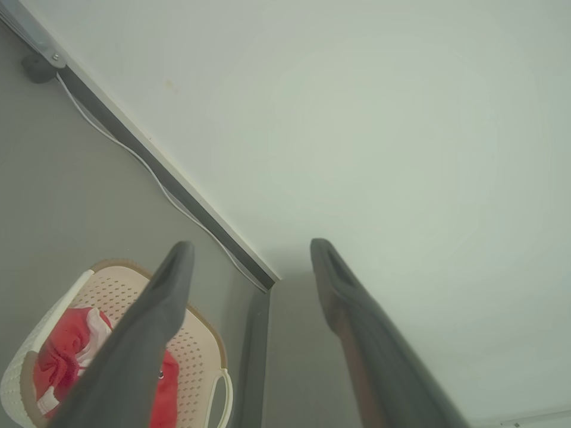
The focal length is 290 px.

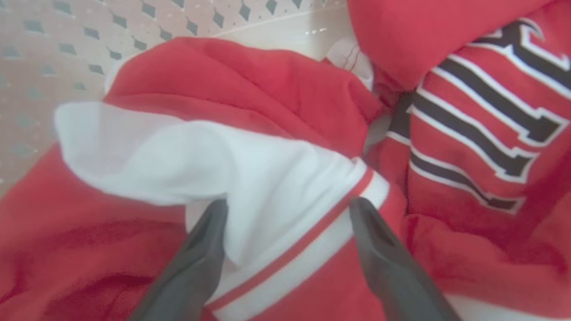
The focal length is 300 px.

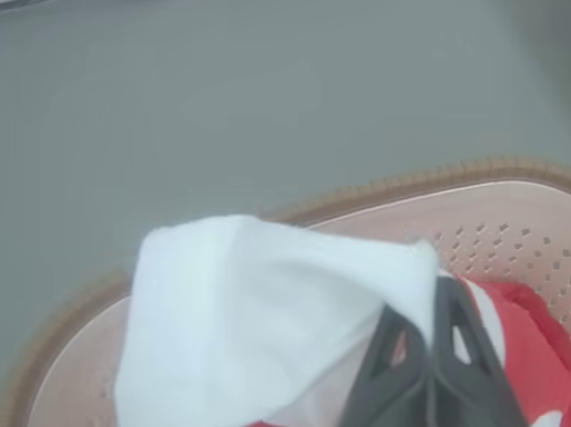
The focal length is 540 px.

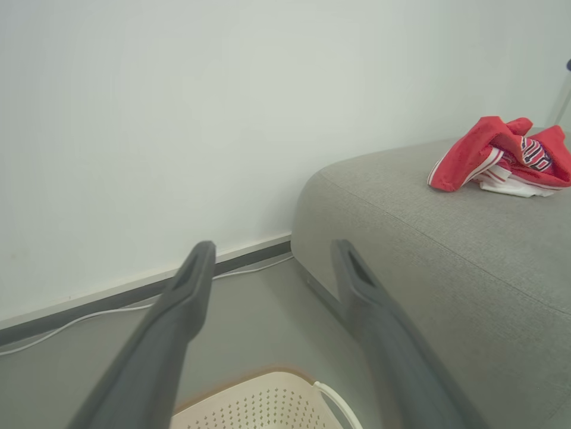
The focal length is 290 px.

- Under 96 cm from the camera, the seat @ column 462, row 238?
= Yes.
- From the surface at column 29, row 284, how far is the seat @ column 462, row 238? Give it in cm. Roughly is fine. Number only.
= 83
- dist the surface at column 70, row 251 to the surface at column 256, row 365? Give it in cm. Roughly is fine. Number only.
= 47
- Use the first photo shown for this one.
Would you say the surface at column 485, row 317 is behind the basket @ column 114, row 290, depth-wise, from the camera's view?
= Yes.
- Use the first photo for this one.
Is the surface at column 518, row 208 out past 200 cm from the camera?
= No.
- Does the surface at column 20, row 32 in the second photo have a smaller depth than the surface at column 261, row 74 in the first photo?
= Yes.
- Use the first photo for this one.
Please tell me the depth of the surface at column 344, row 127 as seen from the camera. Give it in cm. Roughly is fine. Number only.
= 70
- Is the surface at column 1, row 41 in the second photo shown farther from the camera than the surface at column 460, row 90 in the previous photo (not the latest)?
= No.
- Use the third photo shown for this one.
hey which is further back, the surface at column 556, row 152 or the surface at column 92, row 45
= surface at column 92, row 45
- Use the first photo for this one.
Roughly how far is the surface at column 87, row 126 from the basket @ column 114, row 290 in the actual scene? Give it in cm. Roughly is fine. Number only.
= 45
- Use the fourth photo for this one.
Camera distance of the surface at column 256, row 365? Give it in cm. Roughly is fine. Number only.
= 60
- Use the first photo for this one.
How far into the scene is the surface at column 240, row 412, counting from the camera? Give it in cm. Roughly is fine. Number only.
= 67
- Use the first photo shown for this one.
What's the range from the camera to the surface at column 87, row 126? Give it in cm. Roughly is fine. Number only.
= 66
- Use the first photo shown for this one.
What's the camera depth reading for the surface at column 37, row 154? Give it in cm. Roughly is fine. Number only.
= 53
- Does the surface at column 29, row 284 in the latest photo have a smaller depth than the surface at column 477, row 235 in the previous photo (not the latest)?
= No.
